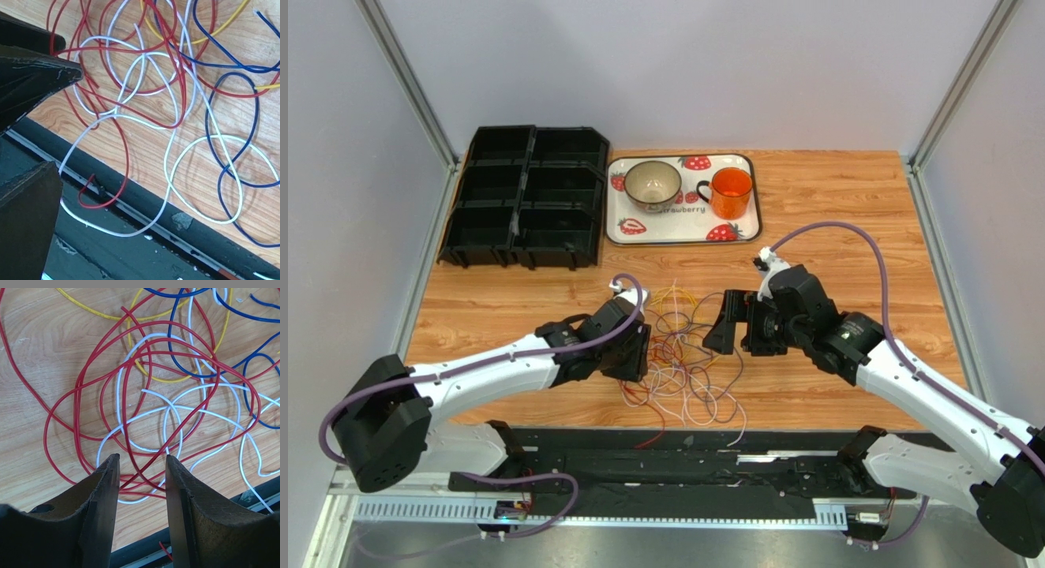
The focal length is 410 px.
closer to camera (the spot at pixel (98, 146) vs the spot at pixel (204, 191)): spot at pixel (204, 191)
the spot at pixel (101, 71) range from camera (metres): 0.343
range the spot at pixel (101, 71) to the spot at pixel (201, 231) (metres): 0.157
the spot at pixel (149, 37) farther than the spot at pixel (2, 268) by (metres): 0.201
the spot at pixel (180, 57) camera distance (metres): 0.291
